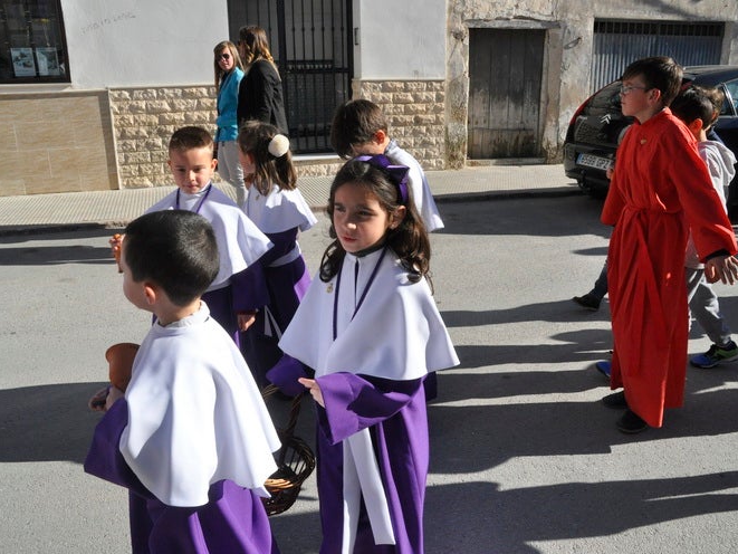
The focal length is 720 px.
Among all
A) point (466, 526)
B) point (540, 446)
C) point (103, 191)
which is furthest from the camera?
point (103, 191)

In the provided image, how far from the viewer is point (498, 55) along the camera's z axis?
11402mm

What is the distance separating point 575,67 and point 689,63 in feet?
8.42

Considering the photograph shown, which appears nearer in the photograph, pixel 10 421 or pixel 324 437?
pixel 324 437

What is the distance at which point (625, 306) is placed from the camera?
142 inches

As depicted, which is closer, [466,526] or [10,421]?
[466,526]

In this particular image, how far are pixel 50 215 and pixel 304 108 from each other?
418cm

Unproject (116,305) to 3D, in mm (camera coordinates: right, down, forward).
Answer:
(-1950, 220, 5606)

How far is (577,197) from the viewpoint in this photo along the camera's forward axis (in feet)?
31.8

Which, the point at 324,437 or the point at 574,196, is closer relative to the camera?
the point at 324,437

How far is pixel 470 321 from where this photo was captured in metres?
5.28

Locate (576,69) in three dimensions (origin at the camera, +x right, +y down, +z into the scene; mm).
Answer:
(3332, -3323, 11533)

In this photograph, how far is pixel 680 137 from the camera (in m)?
3.35

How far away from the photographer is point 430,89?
1076 centimetres

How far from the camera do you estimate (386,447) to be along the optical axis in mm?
2388

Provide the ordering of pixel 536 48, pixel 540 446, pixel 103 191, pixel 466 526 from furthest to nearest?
pixel 536 48, pixel 103 191, pixel 540 446, pixel 466 526

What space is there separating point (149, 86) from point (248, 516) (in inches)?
327

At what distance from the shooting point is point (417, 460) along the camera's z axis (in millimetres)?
2406

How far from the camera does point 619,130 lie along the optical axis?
7.83 metres

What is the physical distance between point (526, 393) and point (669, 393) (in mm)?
812

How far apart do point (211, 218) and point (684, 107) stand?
270 cm

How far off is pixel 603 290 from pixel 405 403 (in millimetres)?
3490

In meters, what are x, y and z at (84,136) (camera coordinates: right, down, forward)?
(-3.65, -1.80, 9.31)
